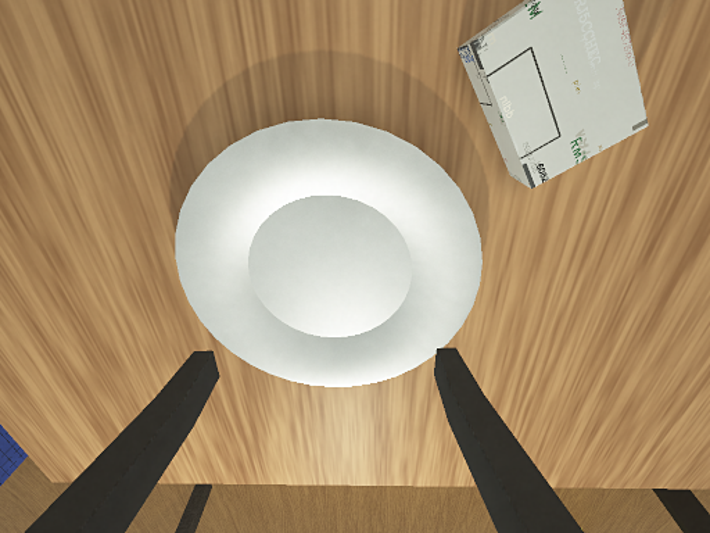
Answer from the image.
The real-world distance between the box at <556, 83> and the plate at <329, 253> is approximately 13.8 centimeters.
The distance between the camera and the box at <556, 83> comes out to 13.4 centimeters.
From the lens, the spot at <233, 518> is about 172.7 centimeters away.
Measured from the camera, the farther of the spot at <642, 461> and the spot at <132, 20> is the spot at <642, 461>.
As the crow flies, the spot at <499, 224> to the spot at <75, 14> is 23.7 centimeters.
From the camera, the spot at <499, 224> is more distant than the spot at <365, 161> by 2.7 centimeters.
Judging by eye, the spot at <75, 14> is 14.9 centimeters from the camera.
